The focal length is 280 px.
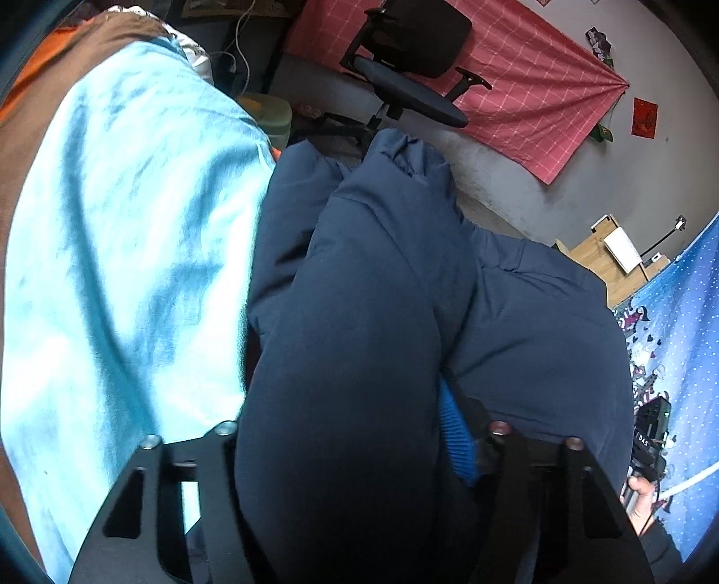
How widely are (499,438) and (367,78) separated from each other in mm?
1052

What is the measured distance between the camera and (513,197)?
1.663m

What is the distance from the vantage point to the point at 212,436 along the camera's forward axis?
0.065m

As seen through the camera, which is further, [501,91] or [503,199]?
[503,199]

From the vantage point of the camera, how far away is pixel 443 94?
40.83 inches

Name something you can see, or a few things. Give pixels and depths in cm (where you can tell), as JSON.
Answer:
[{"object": "puffy navy jacket", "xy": [382, 292]}, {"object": "black office chair", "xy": [404, 67], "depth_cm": 92.2}, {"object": "red checked hanging", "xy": [516, 76]}]

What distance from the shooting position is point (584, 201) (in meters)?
1.515

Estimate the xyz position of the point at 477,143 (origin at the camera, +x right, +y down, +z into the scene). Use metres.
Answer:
(0.702, -0.978, 1.380)

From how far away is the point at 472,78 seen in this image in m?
0.837

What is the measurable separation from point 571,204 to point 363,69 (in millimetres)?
1824

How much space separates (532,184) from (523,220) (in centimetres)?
34.2

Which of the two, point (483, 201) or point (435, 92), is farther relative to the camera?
point (483, 201)

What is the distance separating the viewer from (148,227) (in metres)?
0.127

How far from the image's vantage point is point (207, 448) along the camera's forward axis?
0.199 feet

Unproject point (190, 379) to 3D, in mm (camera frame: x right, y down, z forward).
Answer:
(-83, 36, 111)

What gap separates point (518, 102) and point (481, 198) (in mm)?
773

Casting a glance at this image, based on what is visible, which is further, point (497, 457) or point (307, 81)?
point (307, 81)

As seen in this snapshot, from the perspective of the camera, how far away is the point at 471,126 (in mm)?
1268
